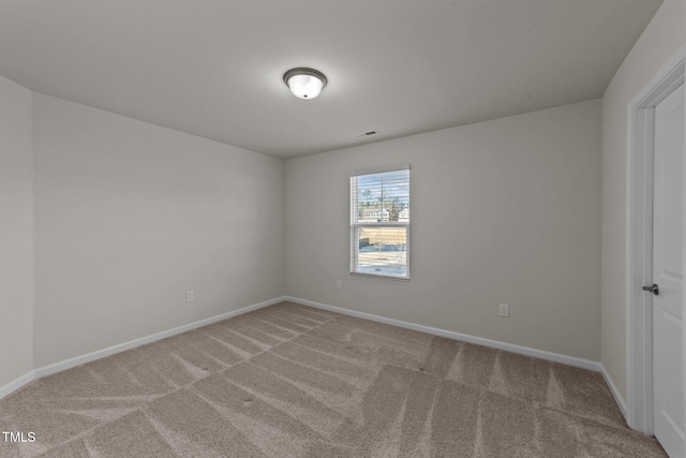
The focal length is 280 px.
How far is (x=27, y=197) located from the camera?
235 cm

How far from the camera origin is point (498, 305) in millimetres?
3014

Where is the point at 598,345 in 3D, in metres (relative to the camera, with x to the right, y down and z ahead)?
(2.28, 1.04, 2.54)

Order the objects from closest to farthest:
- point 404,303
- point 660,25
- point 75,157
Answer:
point 660,25 < point 75,157 < point 404,303

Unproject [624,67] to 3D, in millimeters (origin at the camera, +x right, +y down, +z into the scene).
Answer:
(1935, -1113, 1960)

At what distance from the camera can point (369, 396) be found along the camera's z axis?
85.5 inches

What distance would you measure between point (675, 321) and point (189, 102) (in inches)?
148

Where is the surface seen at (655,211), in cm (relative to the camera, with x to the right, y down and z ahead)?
(188, -10, 172)

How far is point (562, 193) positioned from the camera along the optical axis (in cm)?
268

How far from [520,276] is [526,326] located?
0.50m

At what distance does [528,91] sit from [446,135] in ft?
3.24

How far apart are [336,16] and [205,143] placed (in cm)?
275

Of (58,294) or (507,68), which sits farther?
(58,294)

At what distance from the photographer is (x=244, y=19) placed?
157 cm

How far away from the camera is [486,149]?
3059 millimetres

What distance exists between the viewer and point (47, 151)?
2.48m

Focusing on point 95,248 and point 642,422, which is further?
point 95,248

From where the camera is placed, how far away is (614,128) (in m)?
2.16

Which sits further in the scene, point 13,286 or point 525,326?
point 525,326

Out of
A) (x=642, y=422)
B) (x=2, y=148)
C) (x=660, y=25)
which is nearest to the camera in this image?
(x=660, y=25)

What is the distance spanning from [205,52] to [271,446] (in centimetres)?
248

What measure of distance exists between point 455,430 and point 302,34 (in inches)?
103

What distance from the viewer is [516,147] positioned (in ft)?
9.50
